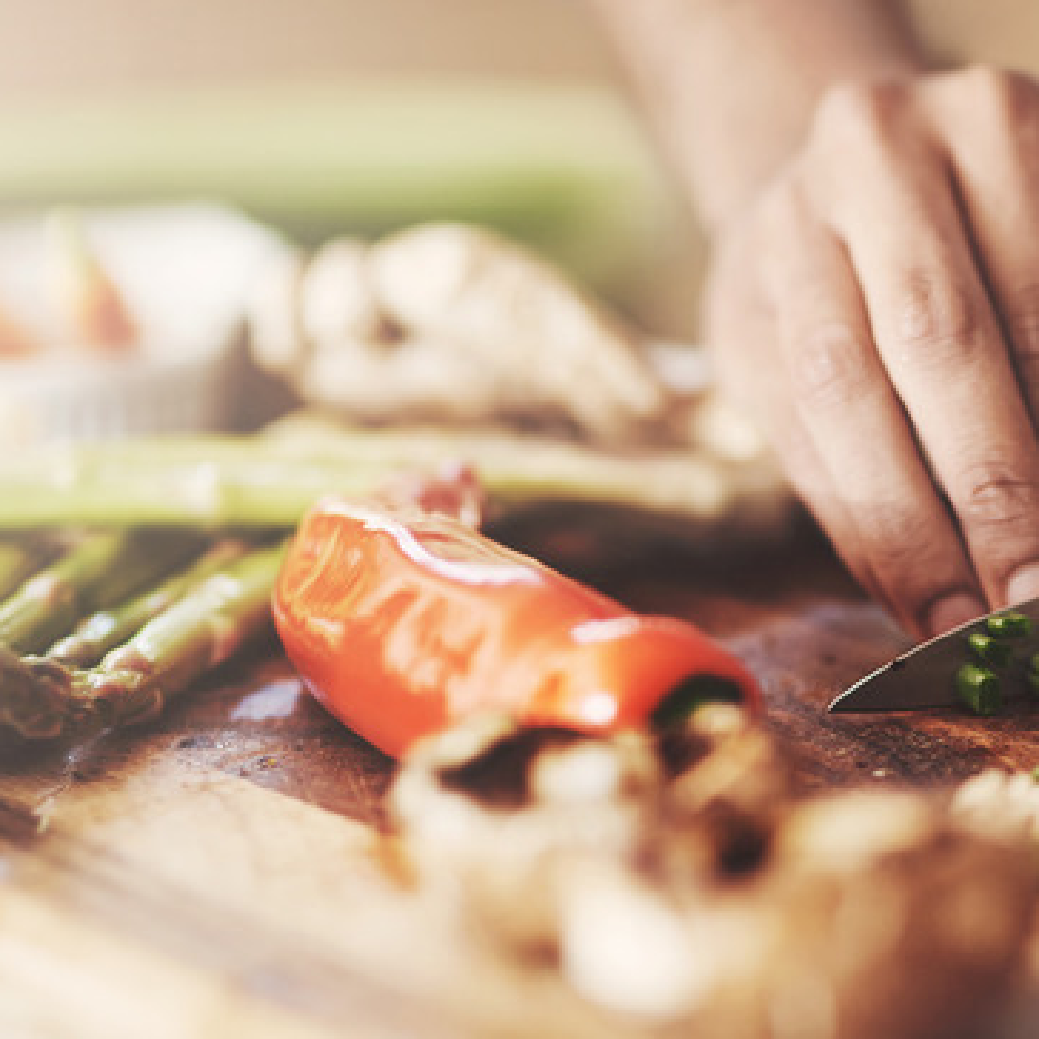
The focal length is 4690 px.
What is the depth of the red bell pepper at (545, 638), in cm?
82.7
